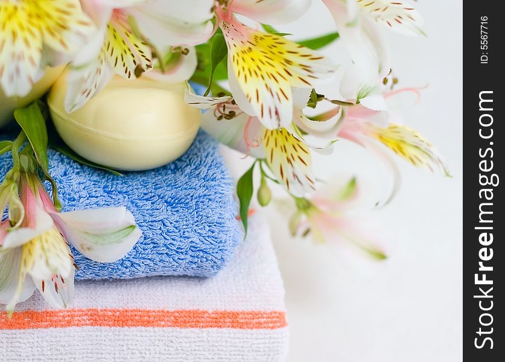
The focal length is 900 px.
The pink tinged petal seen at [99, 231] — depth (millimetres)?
~398mm
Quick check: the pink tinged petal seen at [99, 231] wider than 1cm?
Yes
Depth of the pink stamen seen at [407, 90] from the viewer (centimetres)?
~52.0cm
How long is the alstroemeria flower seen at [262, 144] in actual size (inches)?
~3.1in
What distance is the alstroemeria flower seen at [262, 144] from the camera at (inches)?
~18.4in
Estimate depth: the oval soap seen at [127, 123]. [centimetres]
~44.0cm
